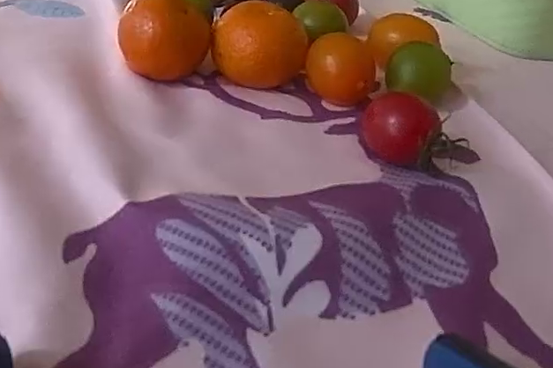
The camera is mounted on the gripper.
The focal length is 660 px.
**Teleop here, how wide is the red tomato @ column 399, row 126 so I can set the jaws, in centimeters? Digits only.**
2.7

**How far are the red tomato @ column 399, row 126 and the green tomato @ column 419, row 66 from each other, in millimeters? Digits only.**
55

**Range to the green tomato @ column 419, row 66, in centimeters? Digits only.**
26.6

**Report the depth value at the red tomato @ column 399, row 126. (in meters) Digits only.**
0.225

